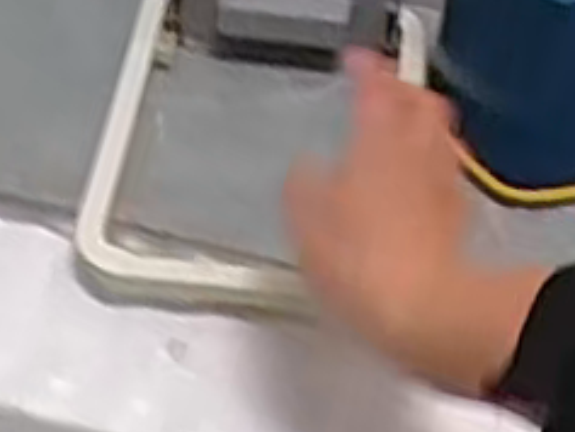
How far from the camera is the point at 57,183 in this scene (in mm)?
687

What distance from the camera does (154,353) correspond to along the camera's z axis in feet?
2.120

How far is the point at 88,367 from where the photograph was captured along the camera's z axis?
2.143 ft

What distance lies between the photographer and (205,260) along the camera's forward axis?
649 millimetres

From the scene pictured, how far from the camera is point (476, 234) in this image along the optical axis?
0.693m

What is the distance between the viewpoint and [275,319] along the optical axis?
635 mm

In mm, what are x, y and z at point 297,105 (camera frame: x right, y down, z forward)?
(5, -58, 739)

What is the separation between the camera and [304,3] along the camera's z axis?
0.731 meters

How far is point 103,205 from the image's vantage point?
0.676m

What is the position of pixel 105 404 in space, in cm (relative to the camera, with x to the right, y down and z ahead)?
(-8.3, 8.6, 65.4)

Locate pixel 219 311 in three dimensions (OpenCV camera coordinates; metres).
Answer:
(-0.030, 0.043, 0.640)

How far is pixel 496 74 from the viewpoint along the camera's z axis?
767 mm
